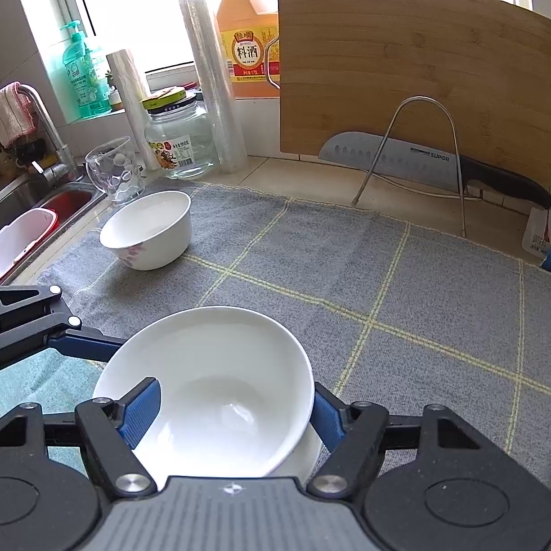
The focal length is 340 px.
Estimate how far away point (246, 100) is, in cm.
46.5
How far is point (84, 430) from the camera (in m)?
0.073
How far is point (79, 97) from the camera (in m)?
0.686
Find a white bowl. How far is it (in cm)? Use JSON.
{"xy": [137, 224], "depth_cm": 40.2}
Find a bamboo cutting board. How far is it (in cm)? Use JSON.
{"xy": [352, 57], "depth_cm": 29.4}
